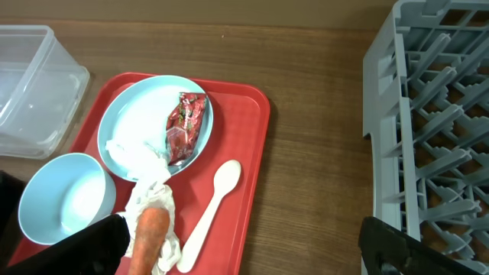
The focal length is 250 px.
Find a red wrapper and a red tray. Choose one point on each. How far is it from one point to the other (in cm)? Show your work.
Red wrapper: at (184, 122), depth ≈ 37.6 cm
Red tray: at (240, 102), depth ≈ 40.1 cm
Offset in the image plane ≈ 9.1 cm
Depth offset = 40.1 - 37.6 = 2.5 cm
Total distance = sqrt(offset in the image plane^2 + depth offset^2) = sqrt(9.1^2 + 2.5^2) = 9.4 cm
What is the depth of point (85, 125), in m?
0.406
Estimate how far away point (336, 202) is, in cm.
32.3
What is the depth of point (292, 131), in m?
0.373
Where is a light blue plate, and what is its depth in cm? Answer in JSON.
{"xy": [133, 123], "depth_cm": 40.6}
